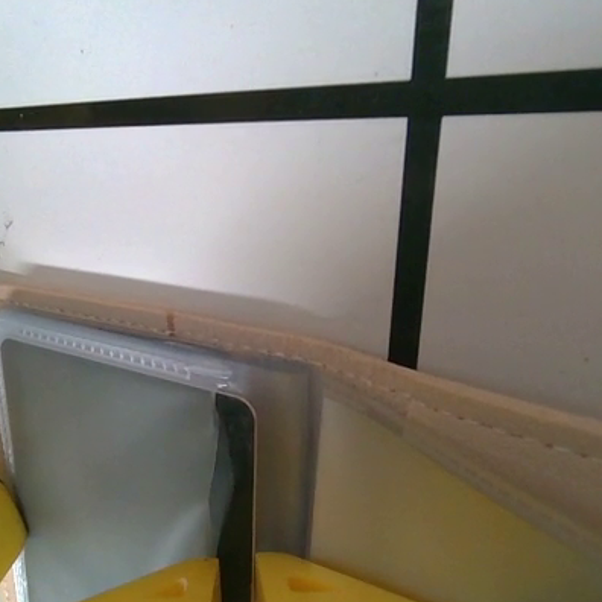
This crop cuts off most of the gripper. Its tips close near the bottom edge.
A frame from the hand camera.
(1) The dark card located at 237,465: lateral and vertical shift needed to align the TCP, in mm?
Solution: left 0mm, up 17mm
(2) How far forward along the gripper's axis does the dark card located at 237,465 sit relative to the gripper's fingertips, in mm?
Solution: approximately 8mm
